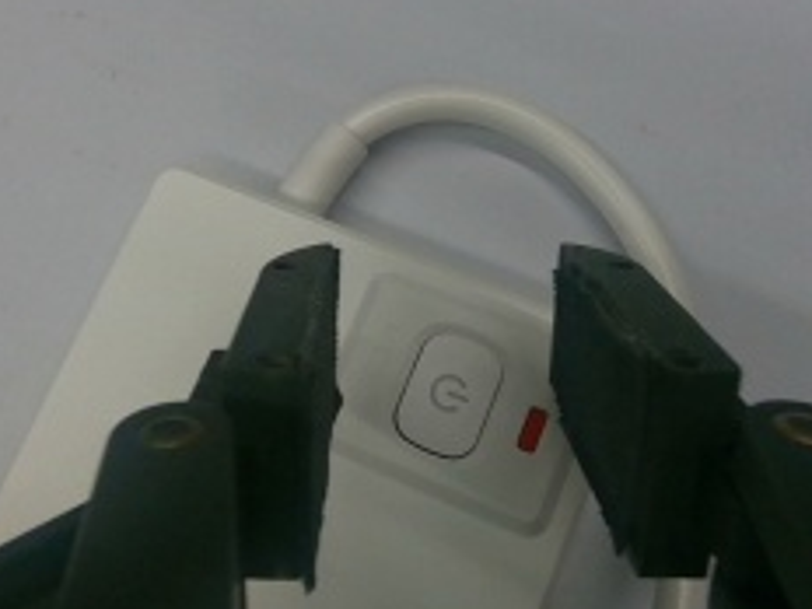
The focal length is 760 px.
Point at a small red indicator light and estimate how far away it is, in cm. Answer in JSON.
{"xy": [533, 428], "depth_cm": 11.4}
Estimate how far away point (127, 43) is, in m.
0.166
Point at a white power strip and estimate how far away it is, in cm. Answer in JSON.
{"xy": [456, 481], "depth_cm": 11.4}
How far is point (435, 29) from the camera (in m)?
0.159
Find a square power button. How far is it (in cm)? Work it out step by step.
Pixel: (449, 390)
Edges: (426, 451), (472, 337)
Apparent span = √((472 − 426)² + (451 − 337)²) = 123 px
Real span ≈ 1.9 cm
Distance from the camera = focal length × real span / apparent span = 760 × 1.9 / 123 = 11.7 cm
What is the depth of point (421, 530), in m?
0.114
